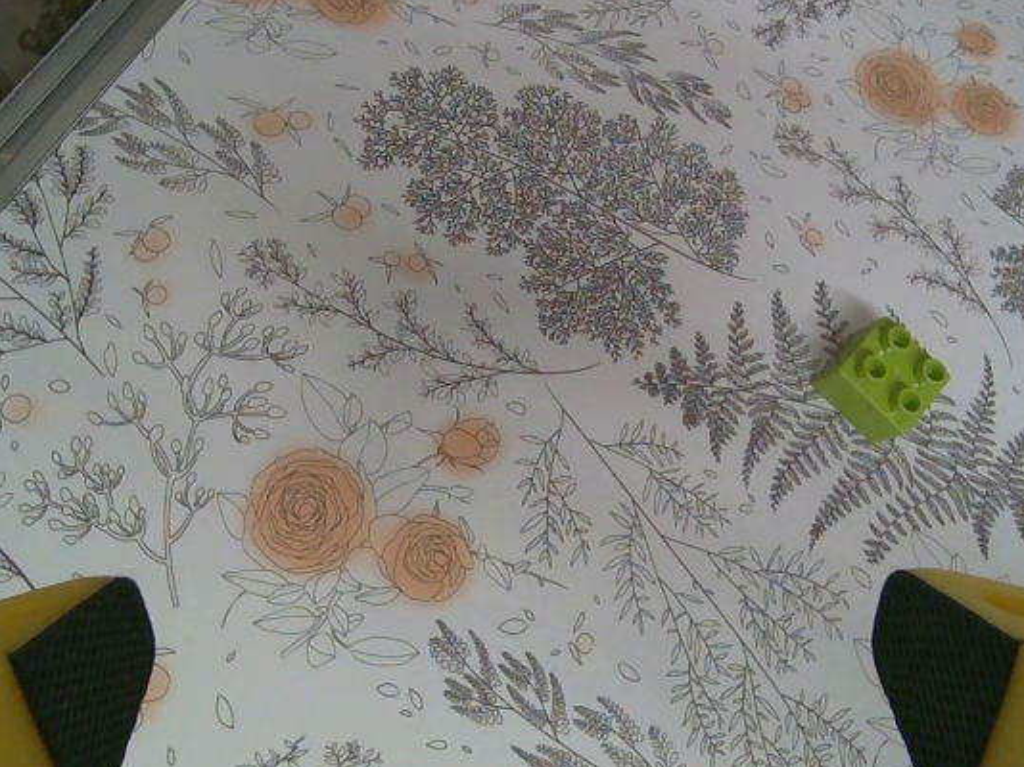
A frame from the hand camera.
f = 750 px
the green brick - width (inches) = 1.3
